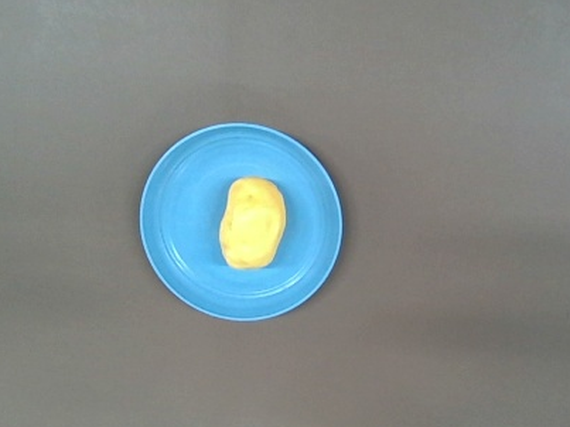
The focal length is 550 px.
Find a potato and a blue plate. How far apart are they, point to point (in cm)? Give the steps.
Potato: pixel (252, 224), depth ≈ 51.1 cm
Blue plate: pixel (184, 201), depth ≈ 55.0 cm
Offset in the image plane ≈ 7.7 cm
Depth offset = 55.0 - 51.1 = 3.9 cm
Straight-line distance = sqrt(offset in the image plane^2 + depth offset^2) = sqrt(7.7^2 + 3.9^2) = 8.6 cm
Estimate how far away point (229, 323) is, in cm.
59.1
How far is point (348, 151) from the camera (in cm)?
53.8
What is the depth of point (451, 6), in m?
0.50
